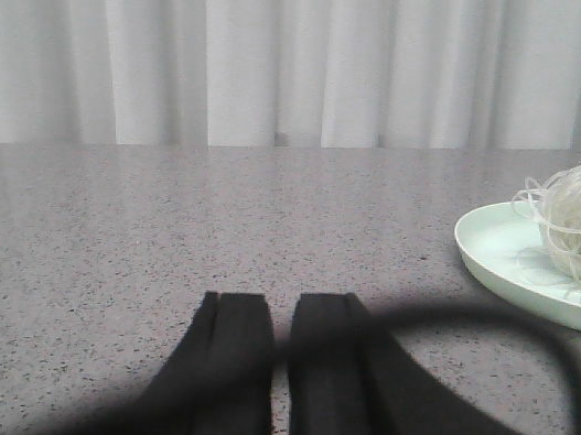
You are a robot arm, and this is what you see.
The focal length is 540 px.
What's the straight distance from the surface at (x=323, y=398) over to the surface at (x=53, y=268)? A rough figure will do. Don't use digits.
Three hundred forty-four millimetres
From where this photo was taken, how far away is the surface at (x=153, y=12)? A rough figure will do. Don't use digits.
Six hundred seventy-nine millimetres
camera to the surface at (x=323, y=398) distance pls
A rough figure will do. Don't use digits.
Eighty-three millimetres
